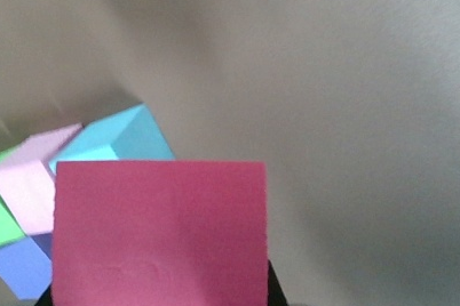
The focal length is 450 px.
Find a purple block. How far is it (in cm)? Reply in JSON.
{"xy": [23, 265], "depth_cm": 37.5}
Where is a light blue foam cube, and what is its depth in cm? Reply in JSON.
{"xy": [127, 136], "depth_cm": 30.7}
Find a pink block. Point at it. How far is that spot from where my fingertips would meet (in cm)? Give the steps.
Where the fingertips would meet: at (170, 292), depth ≈ 16.4 cm
Pink block: at (160, 259), depth ≈ 12.1 cm
Forward = object depth - fingertip depth = 12.1 - 16.4 = -4.3 cm
Right of the fingertips ≈ 0.0 cm
Down from the fingertips ≈ -2.5 cm
Total distance = sqrt(forward^2 + right^2 + down^2) = sqrt((-4.3)^2 + 0.0^2 + (-2.5)^2) = 5.0 cm
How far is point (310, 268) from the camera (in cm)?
36.7
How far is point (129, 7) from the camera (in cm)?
30.6
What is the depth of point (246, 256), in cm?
12.1
